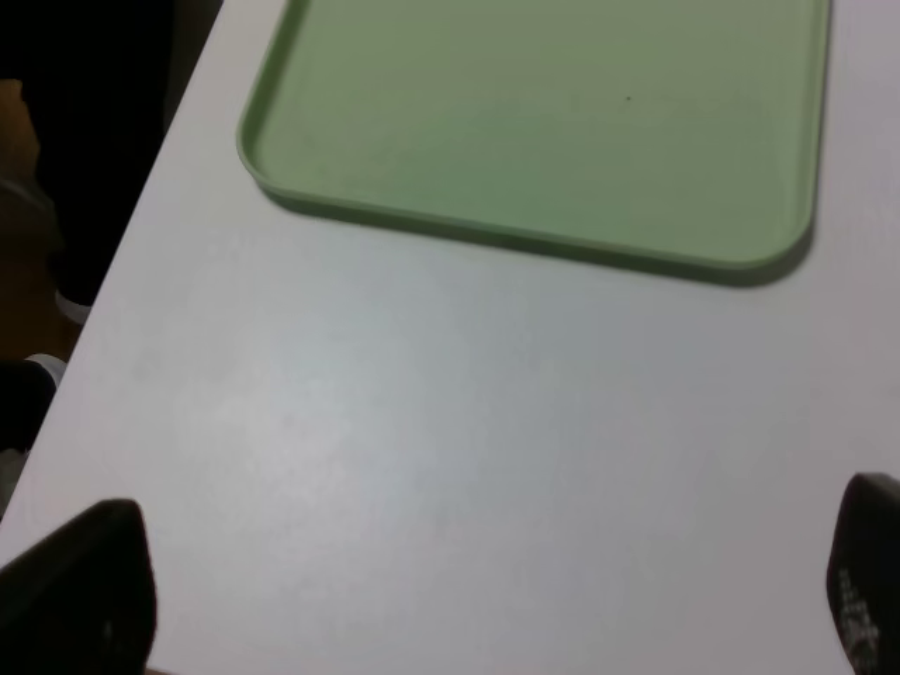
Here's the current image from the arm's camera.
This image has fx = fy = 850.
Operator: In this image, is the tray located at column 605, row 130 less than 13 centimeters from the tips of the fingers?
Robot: Nope.
